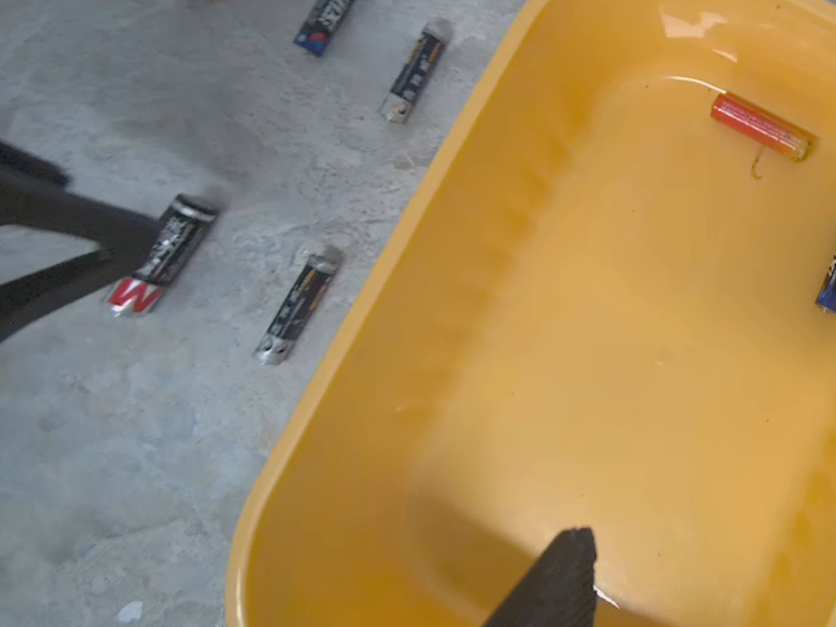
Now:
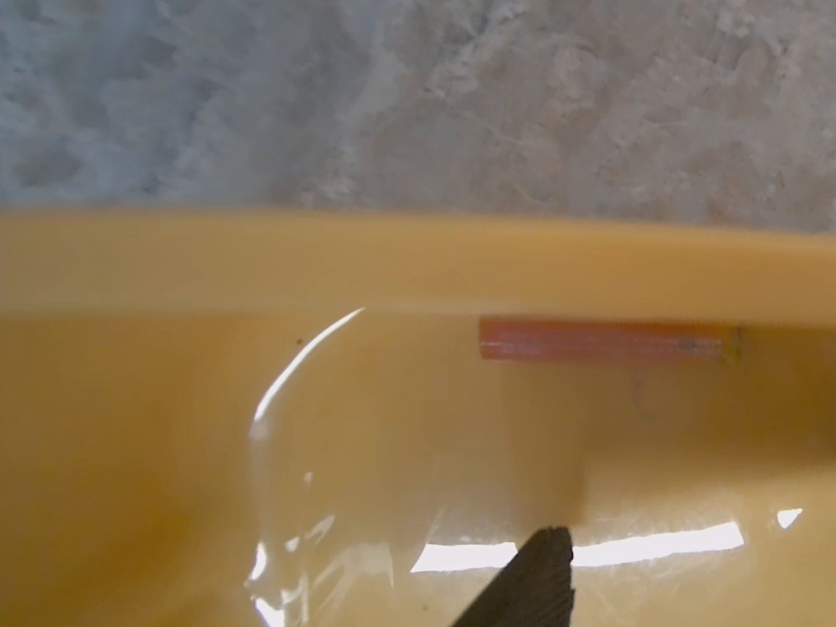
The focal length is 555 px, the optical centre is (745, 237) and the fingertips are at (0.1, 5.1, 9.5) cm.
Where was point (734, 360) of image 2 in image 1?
[801, 162]
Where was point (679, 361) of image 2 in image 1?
[780, 147]
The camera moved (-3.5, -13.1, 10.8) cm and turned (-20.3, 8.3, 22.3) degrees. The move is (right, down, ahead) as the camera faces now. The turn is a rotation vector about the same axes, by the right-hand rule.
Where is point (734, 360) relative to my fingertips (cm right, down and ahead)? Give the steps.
Same point in image 1: (801, 162)
Lens distortion: small
Corrected for the turn = (801, 162) rotated by (20.3, -8.3, -22.3) degrees = (645, -55)
Parallax in y = -55 − 360 = -415 px
Pixels from centre = -55 − 237 = -292 px
Depth = (focal length × move down − pixels from centre × move ahead) / parallax = (555 × (-13.1) − (-292) × 10.8) / (-415) = (-7270.5 − (-3153.6)) / (-415) = -4116.9 / (-415) = 9.9 cm
Right of the camera ≈ -0.2 cm
Down from the camera ≈ 2.0 cm
From the fingertips = (right, down, depth) − fingertips = (-0.2, 2.0, 9.9) − (0.1, 5.1, 9.5) = (-0.3, -3.1, 0.4) cm
Between the fingers? no
